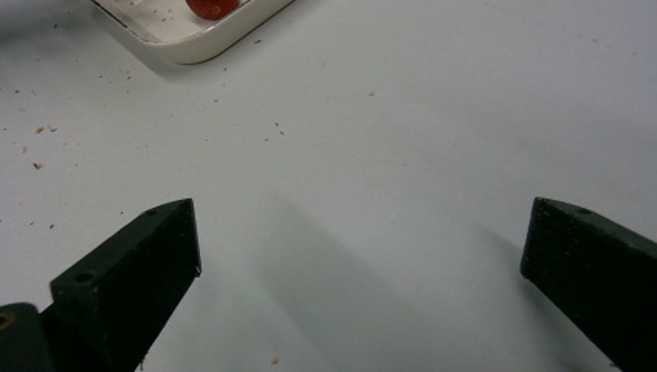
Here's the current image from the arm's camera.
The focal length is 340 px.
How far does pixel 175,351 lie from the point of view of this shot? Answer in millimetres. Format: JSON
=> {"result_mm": 107}
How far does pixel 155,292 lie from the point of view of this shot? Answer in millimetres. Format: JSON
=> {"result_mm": 71}
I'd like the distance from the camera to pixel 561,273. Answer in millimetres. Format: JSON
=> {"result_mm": 74}
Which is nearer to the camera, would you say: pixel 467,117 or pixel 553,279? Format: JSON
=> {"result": "pixel 553,279"}
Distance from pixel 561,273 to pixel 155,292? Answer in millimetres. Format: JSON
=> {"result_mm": 88}
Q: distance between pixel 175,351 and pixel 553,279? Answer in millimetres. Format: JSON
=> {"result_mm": 110}
